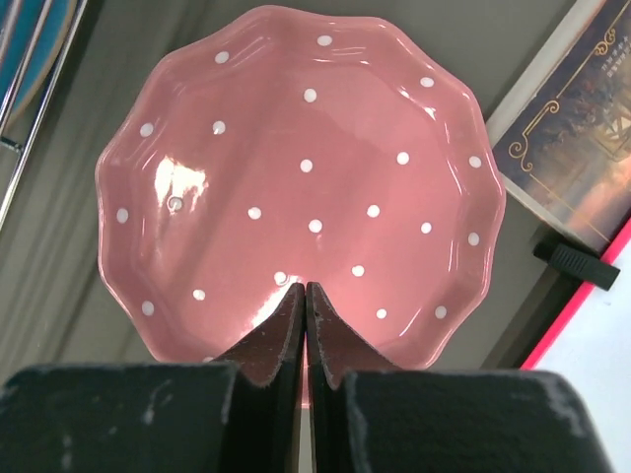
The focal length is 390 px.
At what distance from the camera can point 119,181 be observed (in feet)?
0.585

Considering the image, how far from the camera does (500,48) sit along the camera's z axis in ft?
0.642

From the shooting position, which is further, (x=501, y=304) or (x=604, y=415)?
(x=501, y=304)

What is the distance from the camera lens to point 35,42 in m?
0.170

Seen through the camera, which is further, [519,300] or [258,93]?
[519,300]

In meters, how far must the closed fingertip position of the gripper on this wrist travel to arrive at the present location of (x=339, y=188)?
0.068

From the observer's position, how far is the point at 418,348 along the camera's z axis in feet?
0.714

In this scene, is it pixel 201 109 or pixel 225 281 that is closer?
pixel 201 109

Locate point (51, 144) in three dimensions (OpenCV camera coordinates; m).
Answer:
(-0.125, -0.045, 0.181)

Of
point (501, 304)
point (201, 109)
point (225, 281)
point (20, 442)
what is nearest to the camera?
point (20, 442)

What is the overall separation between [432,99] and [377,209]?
59 mm

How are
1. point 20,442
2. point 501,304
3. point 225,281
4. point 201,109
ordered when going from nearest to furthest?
point 20,442, point 201,109, point 225,281, point 501,304

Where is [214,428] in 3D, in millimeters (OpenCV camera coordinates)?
(-8, 15, 30)

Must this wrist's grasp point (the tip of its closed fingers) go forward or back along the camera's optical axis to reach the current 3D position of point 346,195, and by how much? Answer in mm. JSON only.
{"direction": "forward", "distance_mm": 49}

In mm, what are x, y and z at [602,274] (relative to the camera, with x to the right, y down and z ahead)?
(150, 18, 200)

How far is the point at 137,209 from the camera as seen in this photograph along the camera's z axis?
0.610 ft

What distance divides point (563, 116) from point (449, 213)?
0.233ft

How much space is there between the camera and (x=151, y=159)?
0.182 metres

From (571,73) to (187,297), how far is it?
0.219 m

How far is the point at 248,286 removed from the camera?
0.203 m

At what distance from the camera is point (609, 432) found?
7.52 inches

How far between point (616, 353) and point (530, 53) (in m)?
0.160

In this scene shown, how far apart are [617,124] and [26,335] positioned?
1.060 feet

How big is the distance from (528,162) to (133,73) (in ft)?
0.643

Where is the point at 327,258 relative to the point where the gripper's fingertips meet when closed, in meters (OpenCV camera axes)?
(0.010, -0.010, 0.056)

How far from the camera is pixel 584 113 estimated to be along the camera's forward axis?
18.8cm

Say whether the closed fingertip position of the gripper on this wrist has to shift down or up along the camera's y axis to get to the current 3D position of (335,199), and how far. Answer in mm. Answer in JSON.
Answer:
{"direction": "up", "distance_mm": 41}
